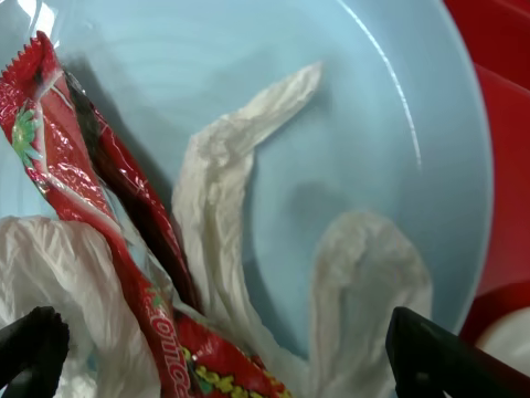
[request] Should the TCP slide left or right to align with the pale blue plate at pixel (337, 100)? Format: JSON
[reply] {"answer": "right"}
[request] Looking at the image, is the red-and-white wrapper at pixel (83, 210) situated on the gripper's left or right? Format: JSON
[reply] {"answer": "left"}
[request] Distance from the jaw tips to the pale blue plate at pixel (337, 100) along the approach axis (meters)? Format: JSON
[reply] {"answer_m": 0.046}
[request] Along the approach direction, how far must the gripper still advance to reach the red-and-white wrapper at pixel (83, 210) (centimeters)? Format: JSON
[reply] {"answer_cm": 1.9}
